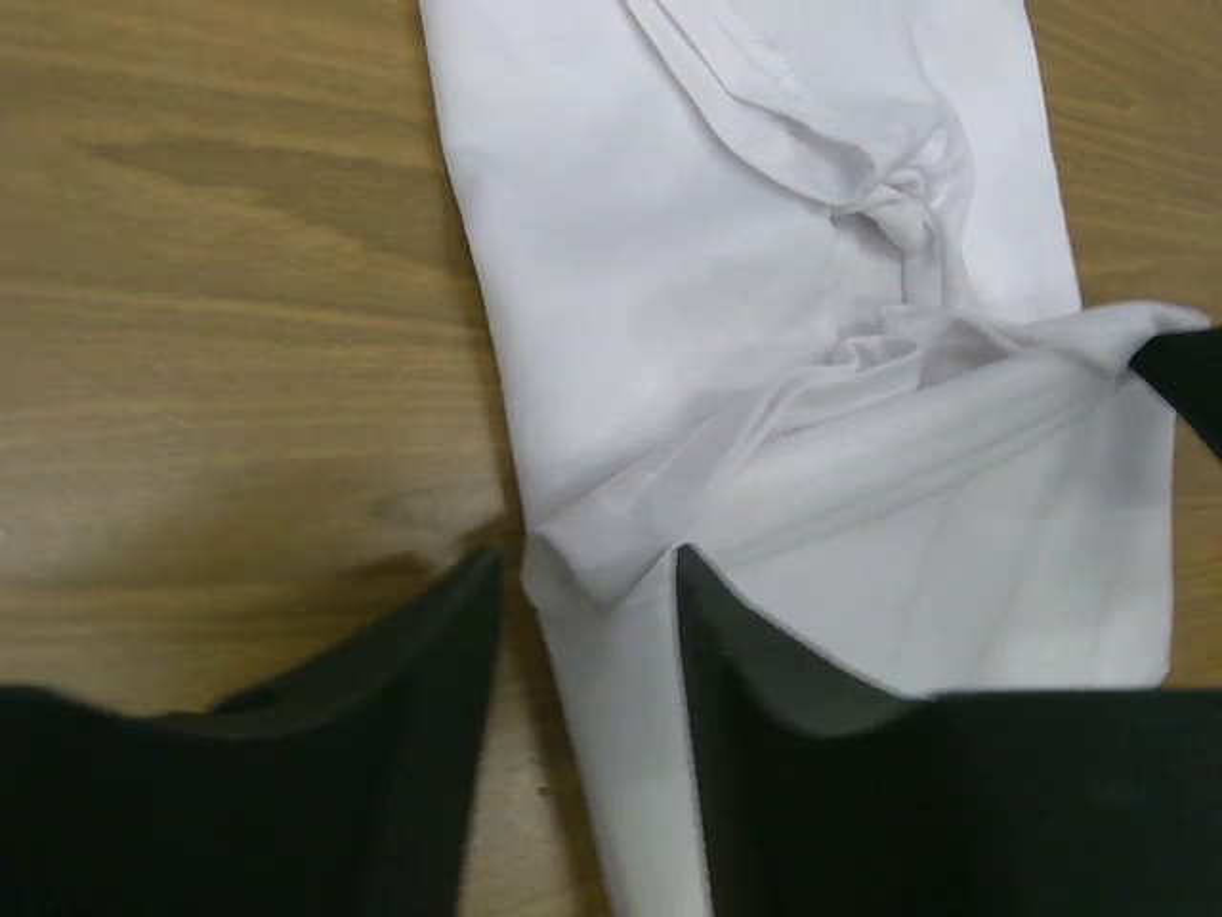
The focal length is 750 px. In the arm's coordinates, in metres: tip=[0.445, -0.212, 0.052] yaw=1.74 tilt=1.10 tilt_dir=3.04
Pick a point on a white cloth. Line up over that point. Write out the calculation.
White cloth: at (799, 348)
Spot straight below the gripper: (565, 563)
Offset right in the picture ≈ 0.072 m
Offset up in the picture ≈ 0.060 m
Picture right, in the arm's axes = (cos(yaw), sin(yaw)) = (cos(1.74), sin(1.74)) = (-0.168, 0.986)
Picture up, in the arm's axes = (-sin(yaw), cos(yaw)) = (-0.986, -0.168)
Move = offset right · picture right + offset up · picture up = 0.072 · (-0.168, 0.986) + 0.060 · (-0.986, -0.168) = (-0.071, 0.061) m
New position = tip + move = (0.445, -0.212) + (-0.071, 0.061) = (0.374, -0.151) m
Length of the move = √((-0.071)² + 0.061²) = 0.094 m
Lined up before moving (within 0.02 m)? 0.094 ≥ 0.02, so no
